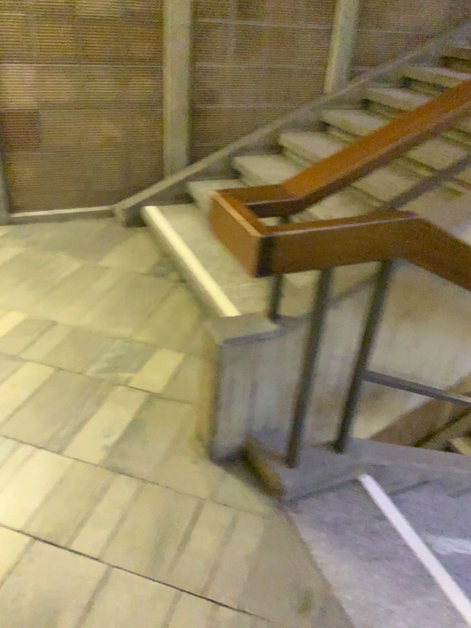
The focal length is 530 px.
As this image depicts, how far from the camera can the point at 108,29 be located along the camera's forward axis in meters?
3.06

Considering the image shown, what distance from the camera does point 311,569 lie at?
1.49 meters

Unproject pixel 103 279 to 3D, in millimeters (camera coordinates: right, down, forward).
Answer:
(-718, -150, 2867)

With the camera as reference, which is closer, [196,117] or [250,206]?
[250,206]

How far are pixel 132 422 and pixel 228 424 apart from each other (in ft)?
1.33

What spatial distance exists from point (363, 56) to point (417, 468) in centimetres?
303

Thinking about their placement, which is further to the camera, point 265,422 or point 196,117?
point 196,117

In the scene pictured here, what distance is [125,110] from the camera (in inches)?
131

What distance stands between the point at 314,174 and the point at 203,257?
1.47 meters

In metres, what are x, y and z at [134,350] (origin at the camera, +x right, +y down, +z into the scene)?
(-0.44, 0.19, 2.33)

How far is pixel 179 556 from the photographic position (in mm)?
1493

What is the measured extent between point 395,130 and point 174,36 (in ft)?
7.31

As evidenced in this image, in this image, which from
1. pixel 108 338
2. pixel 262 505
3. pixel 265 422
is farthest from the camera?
pixel 108 338

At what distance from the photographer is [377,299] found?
1589 millimetres

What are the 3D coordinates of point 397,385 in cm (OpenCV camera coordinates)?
(59, 28, 190)

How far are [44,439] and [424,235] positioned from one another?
1.42m

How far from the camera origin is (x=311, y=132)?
11.9 feet

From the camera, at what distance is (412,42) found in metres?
3.82

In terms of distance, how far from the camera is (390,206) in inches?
68.1

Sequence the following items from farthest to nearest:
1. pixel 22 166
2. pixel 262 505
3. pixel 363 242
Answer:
pixel 22 166, pixel 262 505, pixel 363 242

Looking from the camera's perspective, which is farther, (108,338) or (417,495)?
(108,338)

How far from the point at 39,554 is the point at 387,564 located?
100 cm

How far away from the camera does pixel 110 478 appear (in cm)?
173
